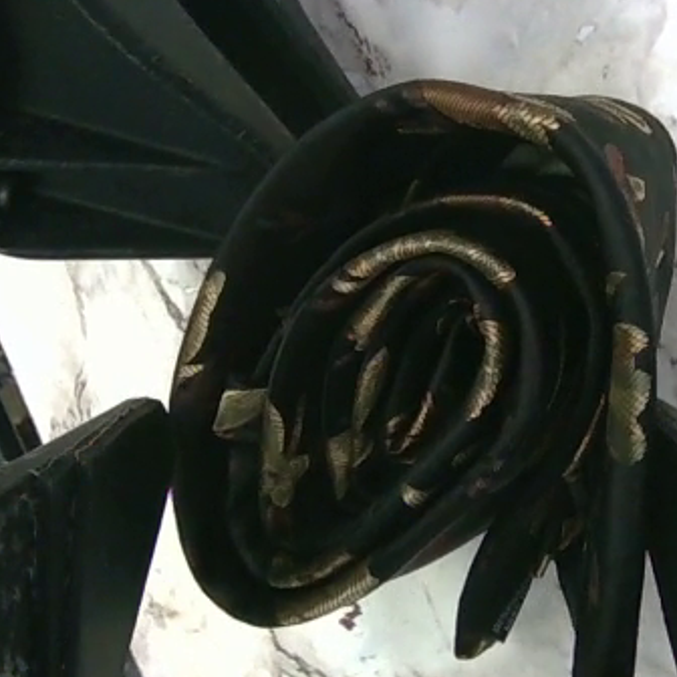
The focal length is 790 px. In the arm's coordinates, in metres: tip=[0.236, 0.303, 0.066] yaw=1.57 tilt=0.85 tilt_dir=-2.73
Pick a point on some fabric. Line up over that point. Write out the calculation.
Fabric: at (416, 363)
Spot straight below the gripper: (394, 417)
Error right in the picture: about 0.006 m
Error up in the picture: about 0.011 m
Picture right, in the arm's axes = (cos(yaw), sin(yaw)) = (cos(1.57), sin(1.57)) = (0.001, 1.000)
Picture up, in the arm's axes = (-sin(yaw), cos(yaw)) = (-1.000, 0.001)
Move = error right * picture right + error up * picture up = 0.006 * (0.001, 1.000) + 0.011 * (-1.000, 0.001) = (-0.011, 0.006) m
New position = tip + move = (0.236, 0.303) + (-0.011, 0.006) = (0.225, 0.309) m
Distance to move = sqrt((-0.011)^2 + 0.006^2) = 0.013 m
Lined up already (within 0.02 m)? 0.013 < 0.02, so yes
